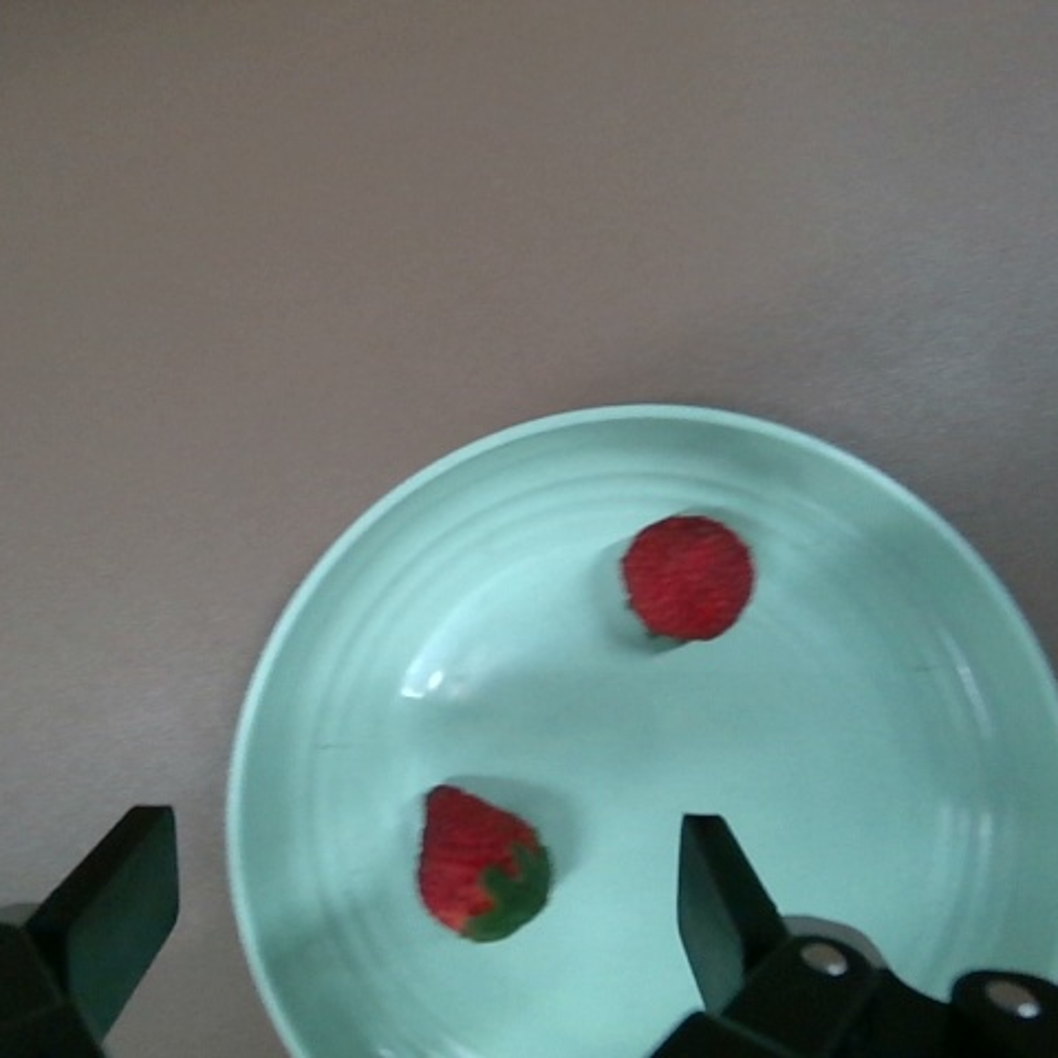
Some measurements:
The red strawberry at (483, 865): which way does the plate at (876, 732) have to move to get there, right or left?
left
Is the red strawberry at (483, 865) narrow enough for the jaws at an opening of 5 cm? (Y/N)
Y
